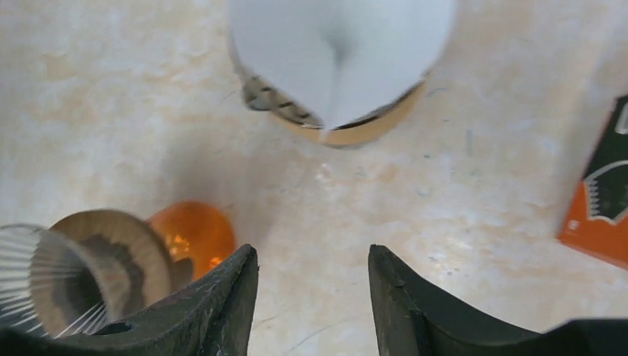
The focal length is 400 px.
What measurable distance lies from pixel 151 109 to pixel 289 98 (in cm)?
26.3

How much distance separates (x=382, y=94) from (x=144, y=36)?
310 millimetres

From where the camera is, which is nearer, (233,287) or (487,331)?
(487,331)

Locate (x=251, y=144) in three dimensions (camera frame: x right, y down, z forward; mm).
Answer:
(-59, -31, 381)

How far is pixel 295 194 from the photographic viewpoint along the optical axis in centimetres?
37.6

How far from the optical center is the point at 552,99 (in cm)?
34.0

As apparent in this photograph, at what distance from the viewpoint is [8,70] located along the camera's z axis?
0.419 metres

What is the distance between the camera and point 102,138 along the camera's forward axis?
1.328 ft

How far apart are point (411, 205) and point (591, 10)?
8.88 inches

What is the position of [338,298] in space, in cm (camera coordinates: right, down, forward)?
(2.3, 11.5, 37.2)

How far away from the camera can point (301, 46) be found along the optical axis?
179mm

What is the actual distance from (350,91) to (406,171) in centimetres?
19.7

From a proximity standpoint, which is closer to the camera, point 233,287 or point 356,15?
point 233,287

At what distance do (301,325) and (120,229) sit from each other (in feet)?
0.662

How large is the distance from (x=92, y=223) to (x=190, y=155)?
0.488 ft

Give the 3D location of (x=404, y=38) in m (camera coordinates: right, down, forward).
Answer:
(0.041, -0.062, 0.179)

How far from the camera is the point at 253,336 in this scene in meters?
0.386

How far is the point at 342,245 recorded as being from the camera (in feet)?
1.215

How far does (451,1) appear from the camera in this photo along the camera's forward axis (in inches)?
7.05

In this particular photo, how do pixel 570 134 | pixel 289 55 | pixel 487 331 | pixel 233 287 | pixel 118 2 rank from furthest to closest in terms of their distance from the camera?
pixel 118 2 → pixel 570 134 → pixel 289 55 → pixel 233 287 → pixel 487 331

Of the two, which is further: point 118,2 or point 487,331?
point 118,2

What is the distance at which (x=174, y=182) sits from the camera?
15.52 inches

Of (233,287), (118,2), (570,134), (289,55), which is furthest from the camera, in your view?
(118,2)
